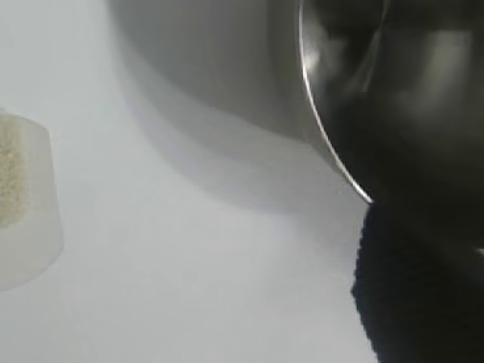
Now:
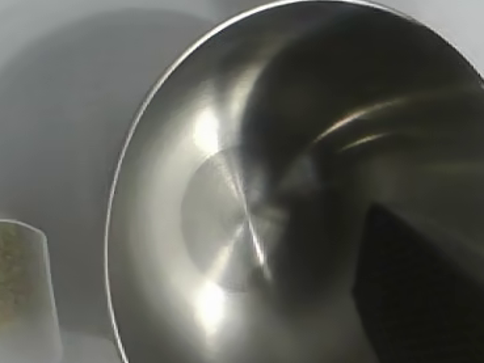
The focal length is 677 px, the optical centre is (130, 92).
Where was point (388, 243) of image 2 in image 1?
on the gripper
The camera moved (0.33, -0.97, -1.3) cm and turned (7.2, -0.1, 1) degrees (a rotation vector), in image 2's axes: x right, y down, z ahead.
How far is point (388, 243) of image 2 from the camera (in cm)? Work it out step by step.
Same point in image 1: it moves with the camera, so can't triangulate
Estimated depth: about 11.1 cm
